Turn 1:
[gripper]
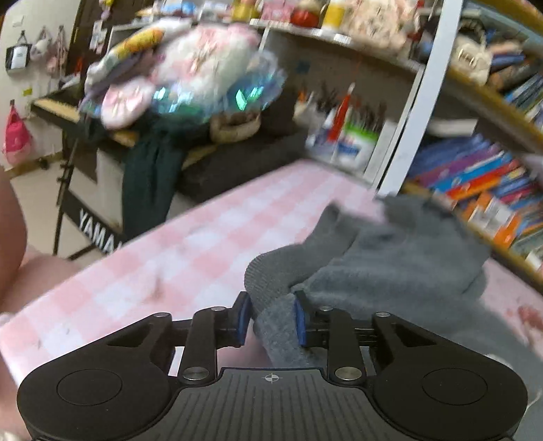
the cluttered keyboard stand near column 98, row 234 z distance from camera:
748 millimeters
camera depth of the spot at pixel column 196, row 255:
216 millimeters
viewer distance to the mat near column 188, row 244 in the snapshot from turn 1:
225 millimeters
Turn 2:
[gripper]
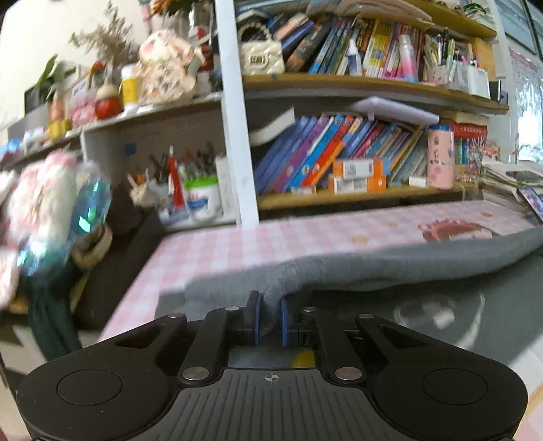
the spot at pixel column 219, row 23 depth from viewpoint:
440 millimeters
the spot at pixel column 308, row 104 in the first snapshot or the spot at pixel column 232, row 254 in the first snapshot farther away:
The spot at pixel column 308, row 104 in the first snapshot
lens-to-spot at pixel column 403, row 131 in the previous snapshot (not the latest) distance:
469 millimeters
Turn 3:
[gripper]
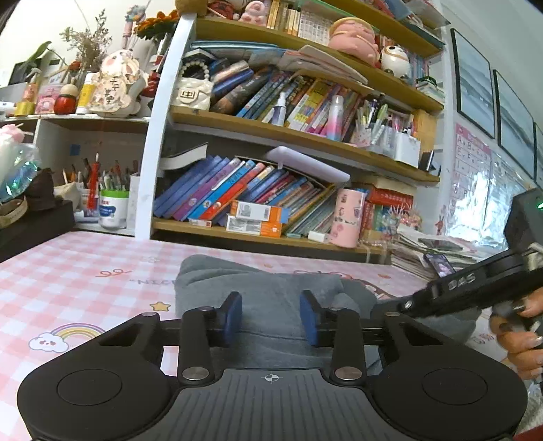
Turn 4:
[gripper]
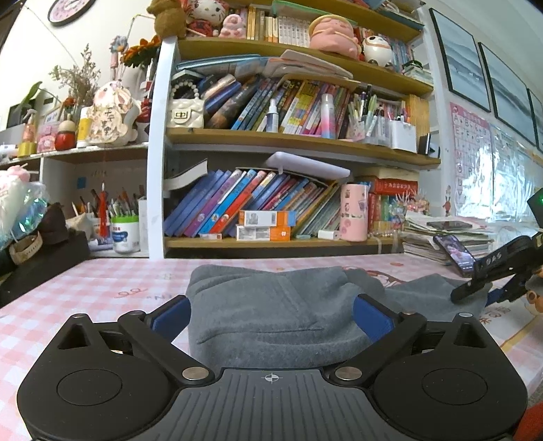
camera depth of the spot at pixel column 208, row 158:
786 millimeters
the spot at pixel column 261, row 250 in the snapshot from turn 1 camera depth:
248 millimeters
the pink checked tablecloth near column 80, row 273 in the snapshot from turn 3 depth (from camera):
310 millimeters
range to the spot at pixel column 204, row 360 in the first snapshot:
63 millimeters
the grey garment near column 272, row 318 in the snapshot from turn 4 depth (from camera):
190 millimeters
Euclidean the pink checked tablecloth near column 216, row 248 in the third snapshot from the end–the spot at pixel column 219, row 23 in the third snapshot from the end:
485 millimeters
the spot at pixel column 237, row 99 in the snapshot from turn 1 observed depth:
385 millimeters
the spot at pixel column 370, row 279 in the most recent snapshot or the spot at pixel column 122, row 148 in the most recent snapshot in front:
The spot at pixel column 370, row 279 in the most recent snapshot
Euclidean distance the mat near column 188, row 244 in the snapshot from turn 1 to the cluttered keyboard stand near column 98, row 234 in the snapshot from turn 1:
736 millimeters
